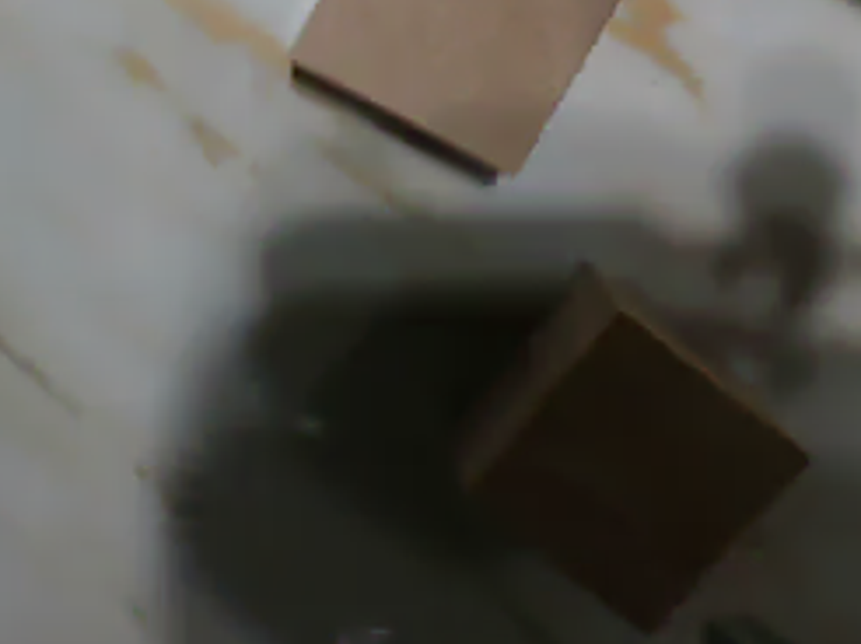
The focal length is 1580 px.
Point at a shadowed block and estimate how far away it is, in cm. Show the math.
Location: (628, 460)
Opposite edges: (545, 547), (699, 361)
Size in pixels = sqrt((699 - 545)**2 + (547 - 361)**2) = 241 px
True size ~ 5.6 cm
Distance = focal length * true size / size in pixels = 1580 * 5.6 / 241 = 36.7 cm
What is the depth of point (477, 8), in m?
0.347
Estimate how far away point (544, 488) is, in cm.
36.9
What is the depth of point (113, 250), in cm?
42.2
